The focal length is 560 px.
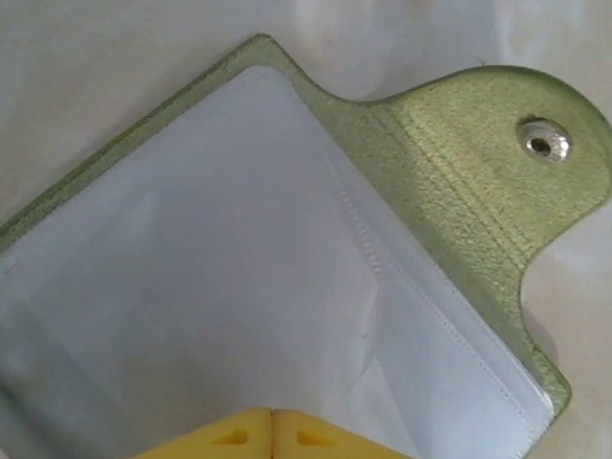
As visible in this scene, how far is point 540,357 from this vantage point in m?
0.130

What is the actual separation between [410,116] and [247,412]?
0.239 ft

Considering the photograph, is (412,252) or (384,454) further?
(412,252)

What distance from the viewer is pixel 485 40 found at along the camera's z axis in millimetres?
140

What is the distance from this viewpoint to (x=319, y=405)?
0.107 meters

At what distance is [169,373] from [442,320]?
60 millimetres

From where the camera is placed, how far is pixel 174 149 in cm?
10.9

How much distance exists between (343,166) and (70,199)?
56 millimetres

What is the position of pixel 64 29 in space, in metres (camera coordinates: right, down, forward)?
(-0.048, -0.040, 0.107)

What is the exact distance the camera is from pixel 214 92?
114 mm

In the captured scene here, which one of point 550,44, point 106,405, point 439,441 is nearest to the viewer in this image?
point 106,405

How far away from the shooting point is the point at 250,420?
8.4cm

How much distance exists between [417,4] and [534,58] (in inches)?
1.34

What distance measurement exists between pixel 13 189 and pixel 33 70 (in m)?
0.024

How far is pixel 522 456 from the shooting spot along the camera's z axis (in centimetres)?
12.3

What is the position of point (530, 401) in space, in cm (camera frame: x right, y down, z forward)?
(5.0, 3.8, 12.6)

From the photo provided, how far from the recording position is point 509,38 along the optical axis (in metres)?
0.143

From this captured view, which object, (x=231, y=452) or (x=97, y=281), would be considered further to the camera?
(x=97, y=281)

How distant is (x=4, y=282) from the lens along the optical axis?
94 mm

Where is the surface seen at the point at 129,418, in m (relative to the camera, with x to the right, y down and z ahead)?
(-0.031, 0.033, 0.096)

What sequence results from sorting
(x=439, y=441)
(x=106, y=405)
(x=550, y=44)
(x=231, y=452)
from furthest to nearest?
(x=550, y=44), (x=439, y=441), (x=106, y=405), (x=231, y=452)

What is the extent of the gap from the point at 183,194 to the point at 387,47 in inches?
2.37

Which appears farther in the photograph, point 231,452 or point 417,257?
point 417,257
